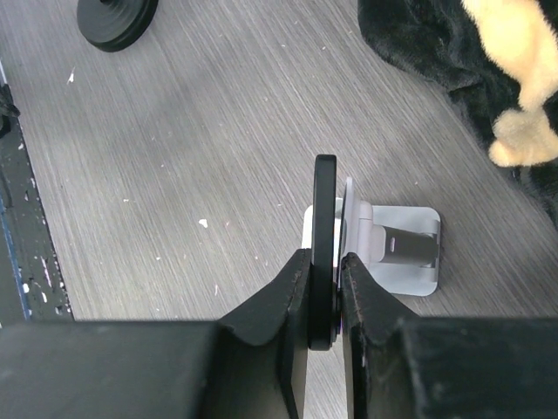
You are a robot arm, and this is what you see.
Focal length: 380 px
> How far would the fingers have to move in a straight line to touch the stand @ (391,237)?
About 0.088 m
